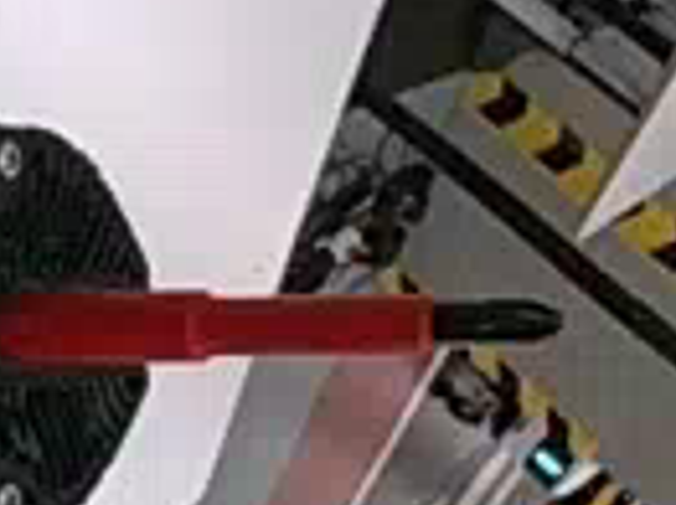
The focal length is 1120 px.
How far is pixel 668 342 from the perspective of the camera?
1768mm

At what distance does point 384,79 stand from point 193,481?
1678 millimetres

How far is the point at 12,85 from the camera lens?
477 mm

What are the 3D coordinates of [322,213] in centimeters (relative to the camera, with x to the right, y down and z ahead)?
(-2.6, -8.6, 260.5)

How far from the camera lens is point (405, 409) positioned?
15.862ft

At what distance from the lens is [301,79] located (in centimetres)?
63.7

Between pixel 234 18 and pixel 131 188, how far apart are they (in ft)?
0.336

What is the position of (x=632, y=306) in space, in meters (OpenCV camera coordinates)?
(0.485, 0.089, 1.797)

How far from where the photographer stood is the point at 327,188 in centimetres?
255.3

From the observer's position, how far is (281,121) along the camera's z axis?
2.135 ft

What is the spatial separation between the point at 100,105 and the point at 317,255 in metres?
2.142

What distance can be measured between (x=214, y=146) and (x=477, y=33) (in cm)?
217.7

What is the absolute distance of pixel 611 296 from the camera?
181.2 cm

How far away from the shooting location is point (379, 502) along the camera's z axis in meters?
5.639

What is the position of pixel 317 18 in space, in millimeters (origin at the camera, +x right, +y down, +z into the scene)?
(-8, -123, 606)

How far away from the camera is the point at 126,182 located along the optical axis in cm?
58.1
